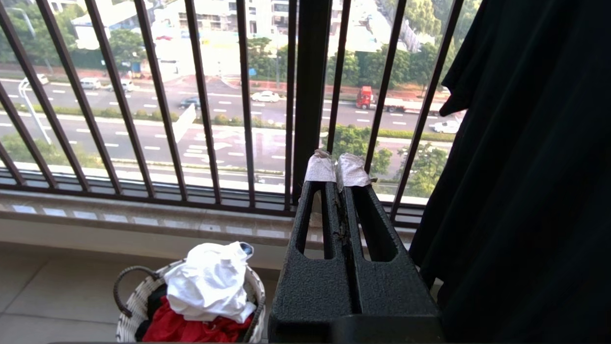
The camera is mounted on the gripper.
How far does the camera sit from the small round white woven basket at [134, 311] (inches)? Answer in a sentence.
The range from the camera to the small round white woven basket at [134, 311] is 33.6 in.

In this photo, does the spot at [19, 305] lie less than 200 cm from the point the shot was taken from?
yes

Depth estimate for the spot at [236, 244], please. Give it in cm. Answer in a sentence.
The distance between the lens and the spot at [236, 244] is 90.0 cm.

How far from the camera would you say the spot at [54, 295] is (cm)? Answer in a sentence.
From the viewpoint of this photo, the spot at [54, 295] is 125.7 cm away.

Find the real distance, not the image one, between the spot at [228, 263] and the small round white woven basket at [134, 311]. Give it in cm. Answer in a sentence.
The actual distance between the spot at [228, 263] and the small round white woven basket at [134, 311] is close to 28.6 cm.

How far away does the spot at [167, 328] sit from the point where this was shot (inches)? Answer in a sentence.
Seen from the camera, the spot at [167, 328] lies at a depth of 31.3 in.

